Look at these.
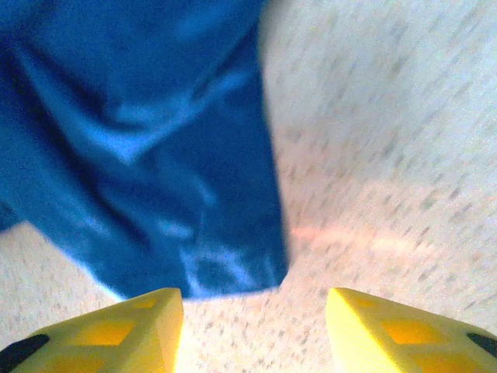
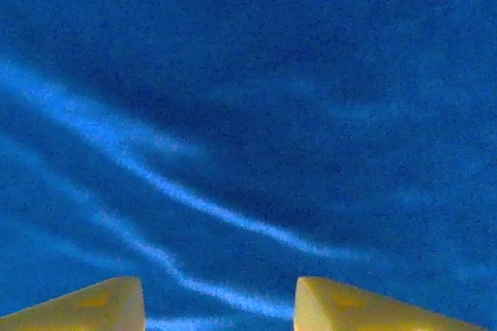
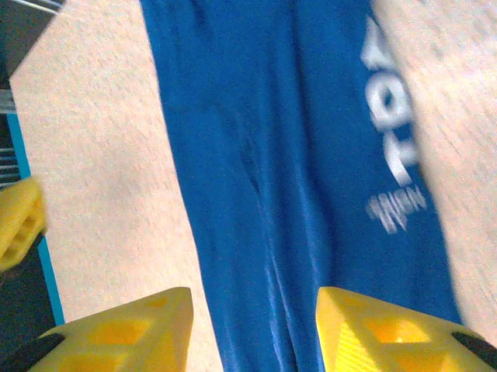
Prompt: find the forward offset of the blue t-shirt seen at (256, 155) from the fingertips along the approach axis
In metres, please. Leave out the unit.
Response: 0.166

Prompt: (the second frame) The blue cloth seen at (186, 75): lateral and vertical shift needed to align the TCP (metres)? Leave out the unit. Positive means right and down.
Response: [-0.009, -0.027]

